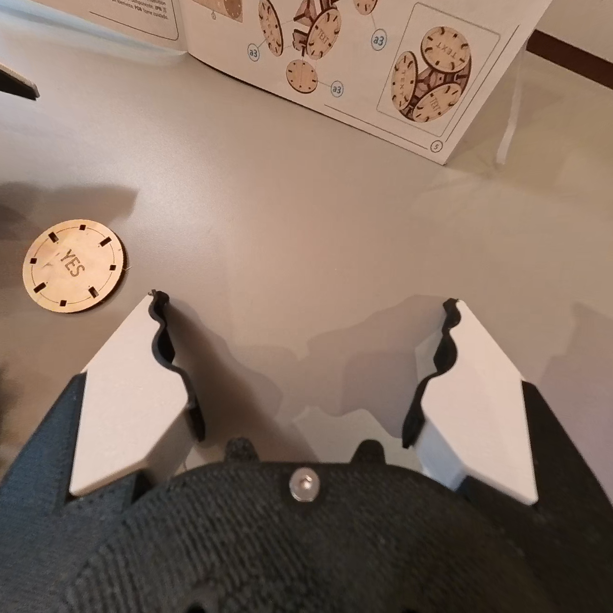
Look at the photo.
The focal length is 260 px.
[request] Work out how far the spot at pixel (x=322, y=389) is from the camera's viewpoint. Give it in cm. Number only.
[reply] 13.3
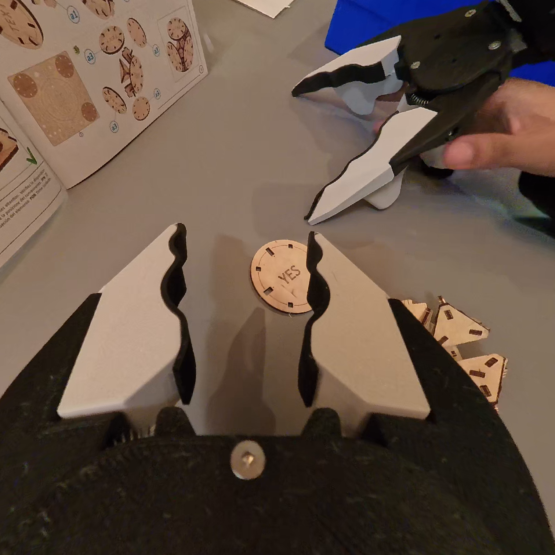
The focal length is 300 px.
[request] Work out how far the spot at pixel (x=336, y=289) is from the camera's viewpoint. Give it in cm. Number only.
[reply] 9.7
